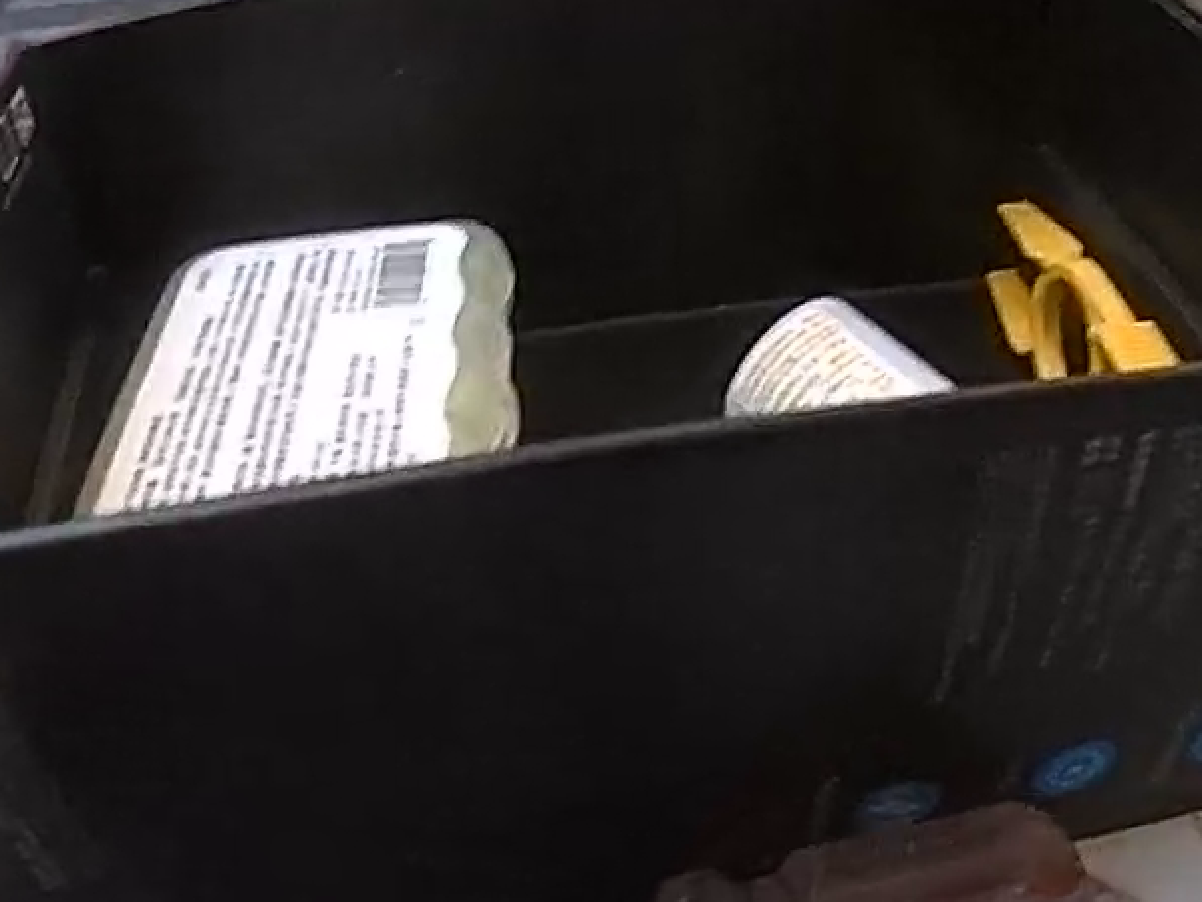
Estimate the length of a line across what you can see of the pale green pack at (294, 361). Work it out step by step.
Real size ~ 5.3 cm
Edge pixels: (123, 389), (509, 327)
Size in the image = sqrt((509 - 123)**2 + (389 - 327)**2) = 391 px
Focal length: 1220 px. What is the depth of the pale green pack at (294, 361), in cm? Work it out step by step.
Distance = focal length * real size / size in the image = 1220 * 5.3 / 391 = 16.5 cm
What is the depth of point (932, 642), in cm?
10.5
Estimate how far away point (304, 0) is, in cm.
16.2
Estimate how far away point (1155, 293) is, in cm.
16.8
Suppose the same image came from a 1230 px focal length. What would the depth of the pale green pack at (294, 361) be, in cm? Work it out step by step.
Distance = focal length * real size / size in the image = 1230 * 5.3 / 391 = 16.7 cm
